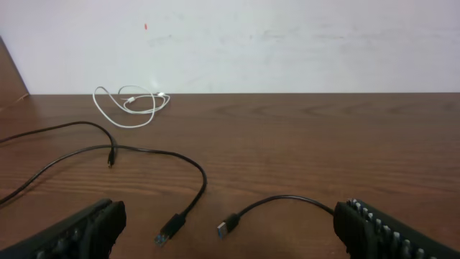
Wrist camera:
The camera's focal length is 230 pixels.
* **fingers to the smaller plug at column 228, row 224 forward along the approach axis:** 12.5cm.
